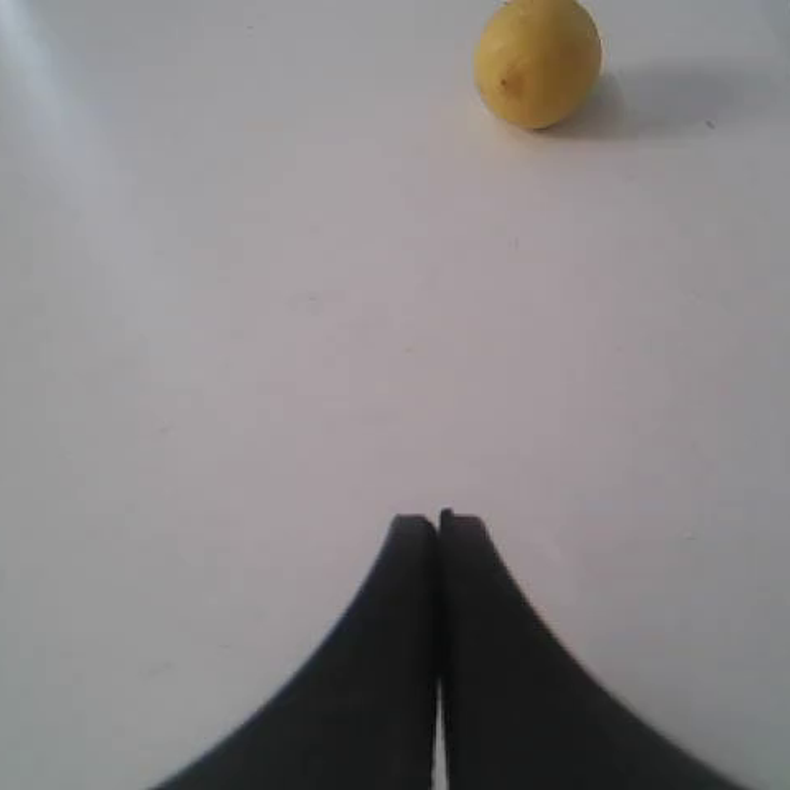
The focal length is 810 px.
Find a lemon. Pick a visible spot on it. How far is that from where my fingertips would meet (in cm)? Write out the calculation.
Where the fingertips would meet: at (436, 574), depth ≈ 12.0 cm
Lemon: at (539, 61), depth ≈ 34.9 cm
Forward = object depth - fingertip depth = 34.9 - 12.0 = 22.9 cm
Right of the fingertips ≈ 4.7 cm
Down from the fingertips ≈ -15.9 cm
Distance = √(forward² + right² + down²) = √(22.9² + 4.7² + (-15.9)²) = 28.3 cm
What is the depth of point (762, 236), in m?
0.331
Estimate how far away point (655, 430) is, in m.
0.269
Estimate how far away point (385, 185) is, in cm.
37.4
